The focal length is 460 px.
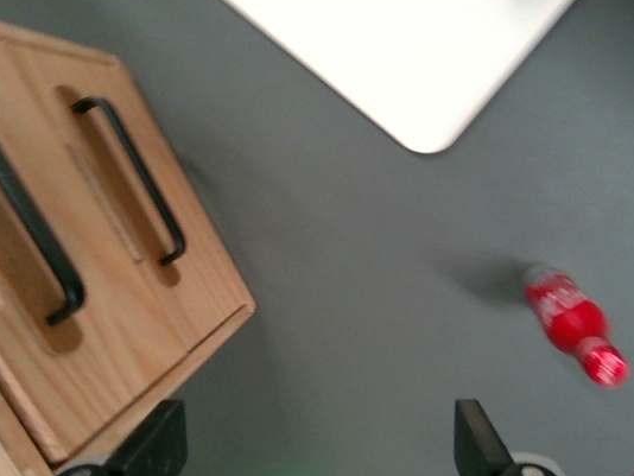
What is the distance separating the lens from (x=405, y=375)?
562 millimetres

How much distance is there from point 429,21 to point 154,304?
38.6 centimetres

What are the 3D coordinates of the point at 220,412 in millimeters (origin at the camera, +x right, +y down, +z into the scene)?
(-134, 243, 637)

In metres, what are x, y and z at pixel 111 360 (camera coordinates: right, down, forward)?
(-0.148, 0.088, 0.335)

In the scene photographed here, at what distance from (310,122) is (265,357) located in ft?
1.001

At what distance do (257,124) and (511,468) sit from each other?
0.489m

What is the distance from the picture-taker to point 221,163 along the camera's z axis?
1.827ft

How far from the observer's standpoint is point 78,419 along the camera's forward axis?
289 millimetres

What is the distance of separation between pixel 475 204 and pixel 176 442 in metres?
0.433

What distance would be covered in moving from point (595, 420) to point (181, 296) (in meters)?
0.497

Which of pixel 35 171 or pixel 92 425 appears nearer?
pixel 92 425

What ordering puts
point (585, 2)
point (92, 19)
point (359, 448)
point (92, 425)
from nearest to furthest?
1. point (92, 425)
2. point (585, 2)
3. point (92, 19)
4. point (359, 448)

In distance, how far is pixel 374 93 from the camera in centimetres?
49.4

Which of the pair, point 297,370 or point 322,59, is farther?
point 297,370

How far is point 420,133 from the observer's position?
492mm

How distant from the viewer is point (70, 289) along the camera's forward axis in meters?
0.299

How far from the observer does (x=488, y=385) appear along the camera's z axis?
53.9cm

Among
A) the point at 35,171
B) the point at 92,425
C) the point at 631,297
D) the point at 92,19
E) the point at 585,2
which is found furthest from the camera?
the point at 92,19

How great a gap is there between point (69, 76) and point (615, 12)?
0.529 m

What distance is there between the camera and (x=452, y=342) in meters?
0.538

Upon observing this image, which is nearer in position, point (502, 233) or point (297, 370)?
point (502, 233)

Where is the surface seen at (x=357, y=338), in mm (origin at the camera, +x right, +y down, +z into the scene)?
(51, 126, 566)

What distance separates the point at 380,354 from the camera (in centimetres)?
56.3
